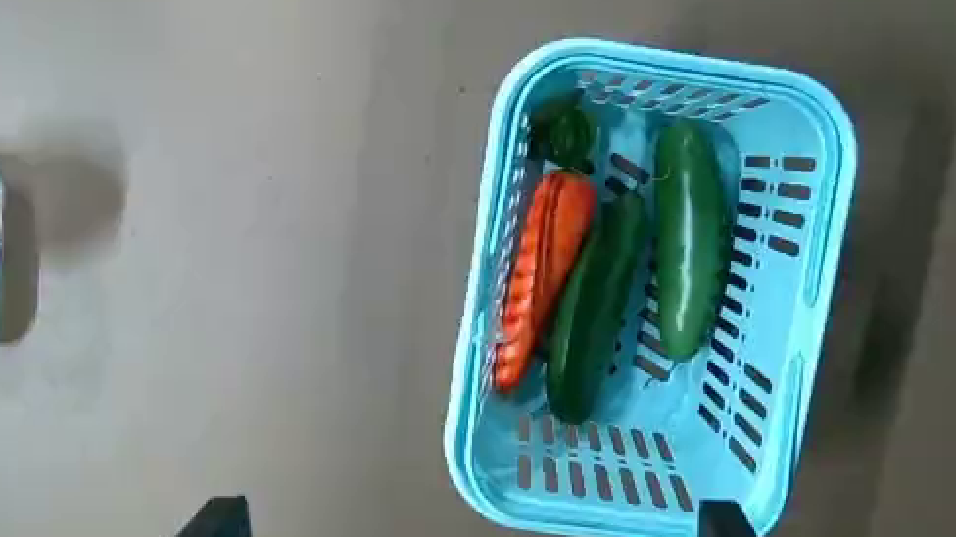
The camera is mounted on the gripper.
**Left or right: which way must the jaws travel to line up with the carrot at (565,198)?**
right

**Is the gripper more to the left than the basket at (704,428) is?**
yes

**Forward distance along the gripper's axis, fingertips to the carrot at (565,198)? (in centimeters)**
36.8

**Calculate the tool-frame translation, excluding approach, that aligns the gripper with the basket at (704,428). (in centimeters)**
13.7 to the right, 12.3 down

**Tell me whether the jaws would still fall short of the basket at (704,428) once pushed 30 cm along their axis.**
yes

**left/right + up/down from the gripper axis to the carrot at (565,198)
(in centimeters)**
3.7 to the right, 4.1 up

